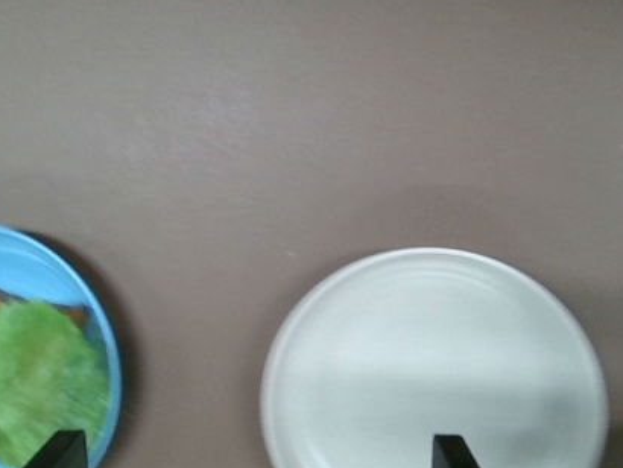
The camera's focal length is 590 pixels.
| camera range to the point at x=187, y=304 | 39 cm |
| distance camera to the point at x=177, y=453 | 39 cm |
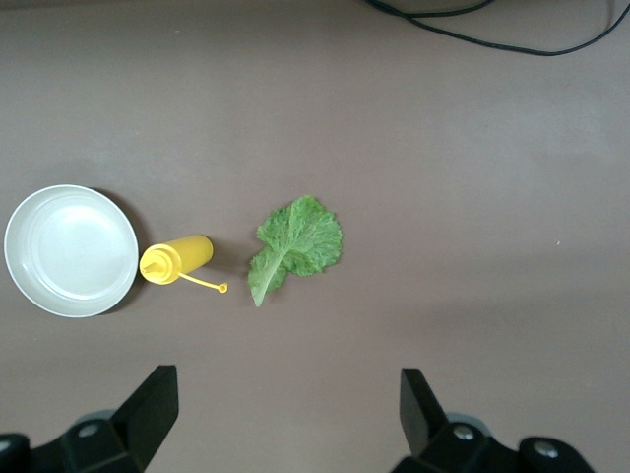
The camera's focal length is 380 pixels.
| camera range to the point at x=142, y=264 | 43 cm |
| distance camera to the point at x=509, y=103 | 55 cm |
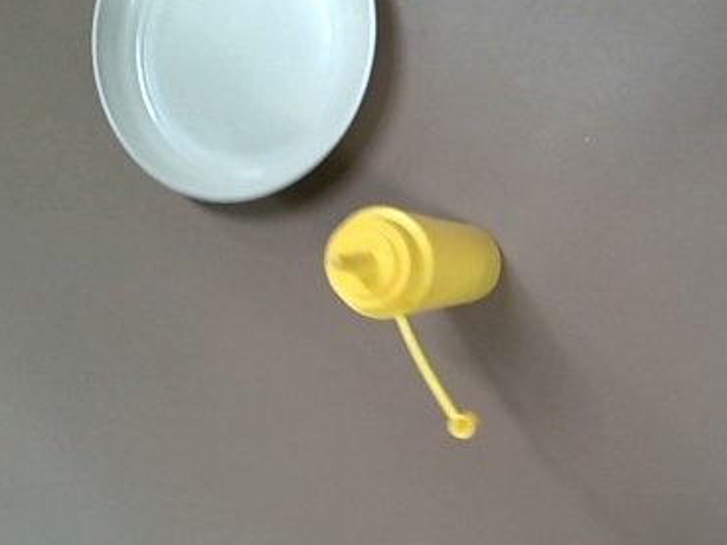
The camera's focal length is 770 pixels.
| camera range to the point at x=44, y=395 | 59 cm |
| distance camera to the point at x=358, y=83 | 46 cm |
